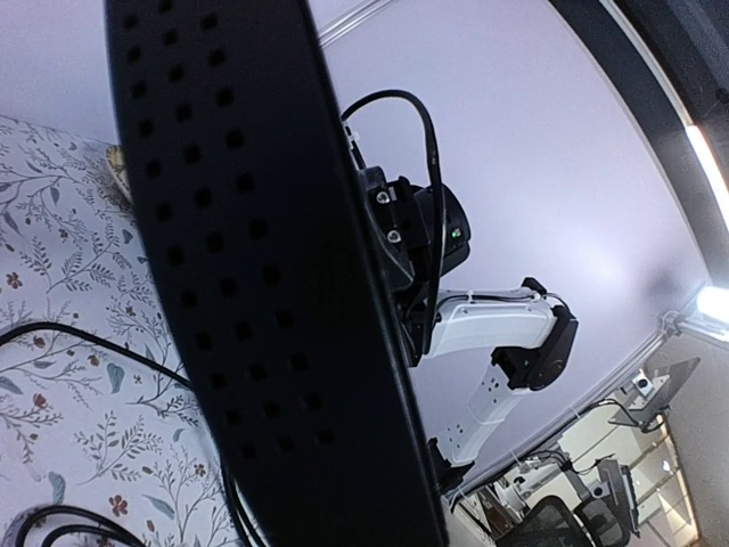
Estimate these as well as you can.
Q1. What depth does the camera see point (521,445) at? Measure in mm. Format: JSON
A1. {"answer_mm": 823}

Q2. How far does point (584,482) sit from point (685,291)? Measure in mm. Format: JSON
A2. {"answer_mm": 552}

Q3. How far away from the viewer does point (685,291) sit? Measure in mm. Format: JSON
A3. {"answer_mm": 760}

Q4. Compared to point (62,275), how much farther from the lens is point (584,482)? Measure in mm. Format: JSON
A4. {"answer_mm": 467}

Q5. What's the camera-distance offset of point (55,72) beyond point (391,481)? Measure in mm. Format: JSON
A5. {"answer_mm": 283}

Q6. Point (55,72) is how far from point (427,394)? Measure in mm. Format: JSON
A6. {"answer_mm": 886}

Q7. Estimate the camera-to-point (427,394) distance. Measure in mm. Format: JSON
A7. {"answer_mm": 825}

